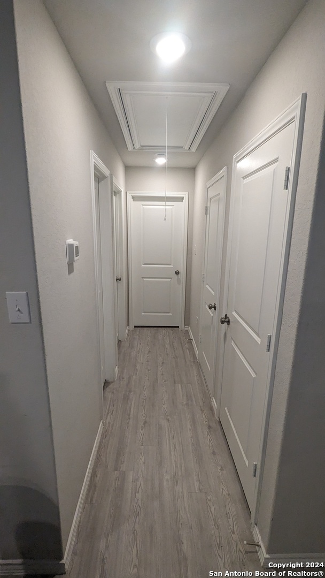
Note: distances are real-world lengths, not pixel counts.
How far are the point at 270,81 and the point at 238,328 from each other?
1.31 metres

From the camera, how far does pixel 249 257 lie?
1.49 m

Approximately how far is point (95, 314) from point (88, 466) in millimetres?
952

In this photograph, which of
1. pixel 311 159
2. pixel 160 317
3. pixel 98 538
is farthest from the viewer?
pixel 160 317

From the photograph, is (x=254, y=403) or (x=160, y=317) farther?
(x=160, y=317)

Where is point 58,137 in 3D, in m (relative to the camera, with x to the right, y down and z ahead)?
(-0.45, -0.66, 1.13)

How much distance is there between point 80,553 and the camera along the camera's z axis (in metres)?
1.26

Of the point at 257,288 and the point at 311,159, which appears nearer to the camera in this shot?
the point at 311,159

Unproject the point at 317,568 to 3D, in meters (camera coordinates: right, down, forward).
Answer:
(0.72, 1.31, 1.22)

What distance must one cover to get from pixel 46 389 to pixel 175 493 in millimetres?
1122

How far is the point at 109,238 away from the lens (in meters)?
2.38

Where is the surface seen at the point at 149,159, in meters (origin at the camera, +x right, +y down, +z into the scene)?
(-0.15, -1.57, 3.17)

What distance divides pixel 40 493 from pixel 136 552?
582 mm

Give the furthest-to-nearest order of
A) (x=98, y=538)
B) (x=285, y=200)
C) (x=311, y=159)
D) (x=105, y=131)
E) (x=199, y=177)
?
1. (x=199, y=177)
2. (x=105, y=131)
3. (x=98, y=538)
4. (x=285, y=200)
5. (x=311, y=159)

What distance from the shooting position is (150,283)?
13.0 ft

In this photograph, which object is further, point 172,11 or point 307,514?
point 307,514

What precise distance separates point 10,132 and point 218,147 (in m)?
1.81

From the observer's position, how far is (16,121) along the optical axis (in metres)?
0.83

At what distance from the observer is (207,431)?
6.69 ft

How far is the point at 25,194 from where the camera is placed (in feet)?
2.87

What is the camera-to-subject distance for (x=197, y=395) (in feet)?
8.11

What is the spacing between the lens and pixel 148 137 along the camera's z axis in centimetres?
235

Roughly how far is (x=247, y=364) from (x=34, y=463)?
3.76 feet
